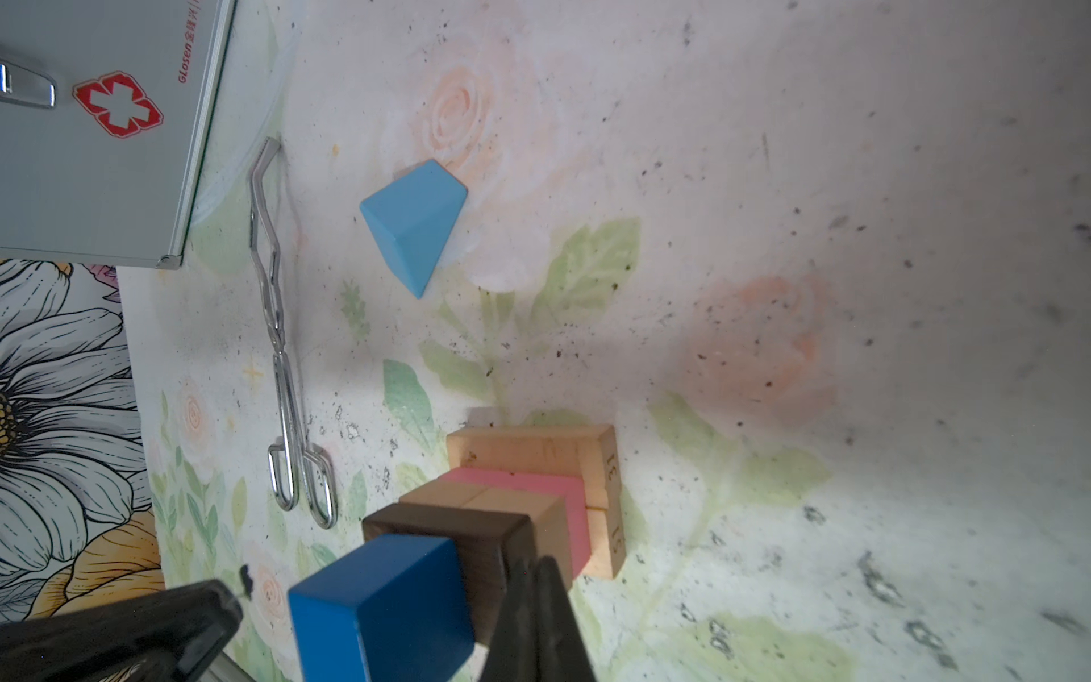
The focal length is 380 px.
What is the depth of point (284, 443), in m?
0.264
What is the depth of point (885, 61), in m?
0.097
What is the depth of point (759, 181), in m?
0.113
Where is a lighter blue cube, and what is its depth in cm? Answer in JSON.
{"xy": [380, 612], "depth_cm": 8.3}
